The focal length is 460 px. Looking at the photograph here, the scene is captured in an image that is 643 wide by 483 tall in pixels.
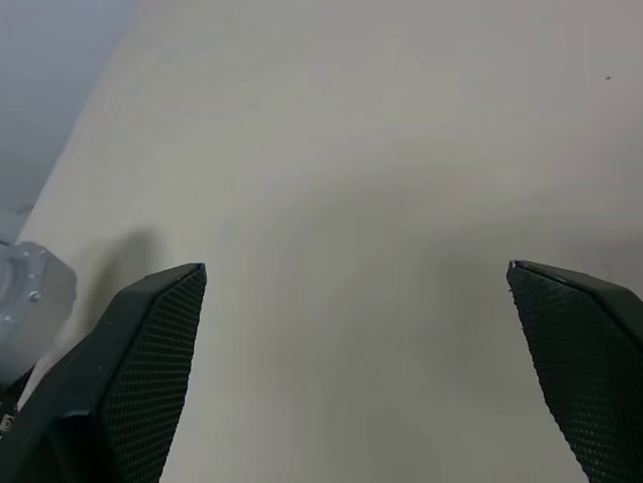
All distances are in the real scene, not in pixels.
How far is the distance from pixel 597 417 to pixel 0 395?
30.6cm

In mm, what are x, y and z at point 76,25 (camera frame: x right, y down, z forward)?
(-500, -440, 894)

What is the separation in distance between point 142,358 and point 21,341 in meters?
0.249

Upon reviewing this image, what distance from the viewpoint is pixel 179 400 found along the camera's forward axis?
0.085 m

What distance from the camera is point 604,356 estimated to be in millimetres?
72

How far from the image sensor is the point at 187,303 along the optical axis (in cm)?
9.0

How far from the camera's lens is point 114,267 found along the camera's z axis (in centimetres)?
37.1

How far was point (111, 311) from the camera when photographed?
0.236 feet

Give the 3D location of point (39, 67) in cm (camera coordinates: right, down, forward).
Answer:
(-60.5, -37.4, 94.0)

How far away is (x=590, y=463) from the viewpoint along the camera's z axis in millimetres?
77

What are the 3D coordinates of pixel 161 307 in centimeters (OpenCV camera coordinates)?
(-2.7, 1.1, 7.5)

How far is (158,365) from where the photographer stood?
0.074m

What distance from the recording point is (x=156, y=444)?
0.073m

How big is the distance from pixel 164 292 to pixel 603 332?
7.1 centimetres

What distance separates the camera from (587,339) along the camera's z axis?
7.6 centimetres
